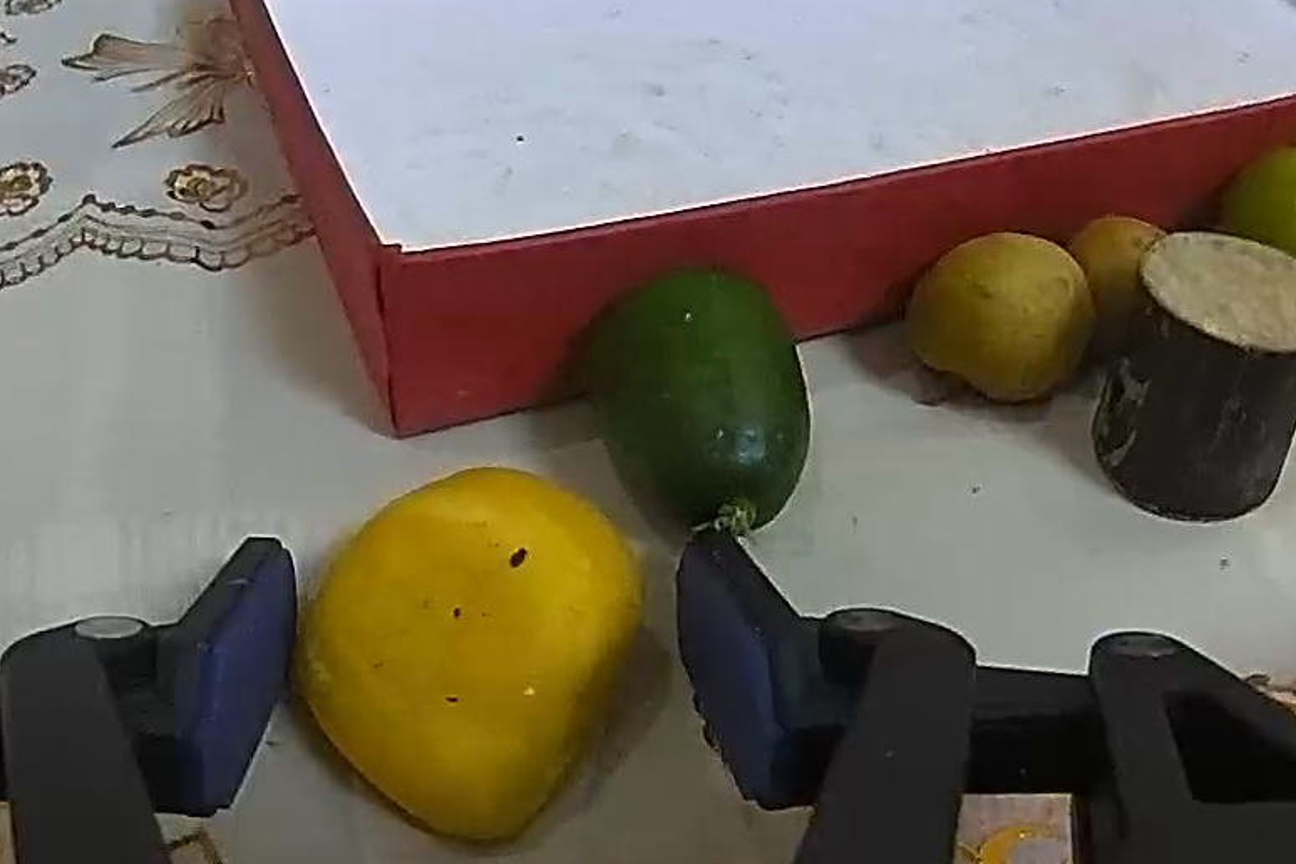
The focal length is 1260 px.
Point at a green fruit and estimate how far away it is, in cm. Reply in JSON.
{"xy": [685, 367], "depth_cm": 16.9}
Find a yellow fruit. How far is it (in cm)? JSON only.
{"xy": [473, 623], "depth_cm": 13.8}
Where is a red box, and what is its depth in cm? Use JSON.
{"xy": [462, 329], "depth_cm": 18.3}
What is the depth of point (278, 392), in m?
0.203
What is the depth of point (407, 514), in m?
0.152
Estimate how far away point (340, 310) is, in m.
0.221
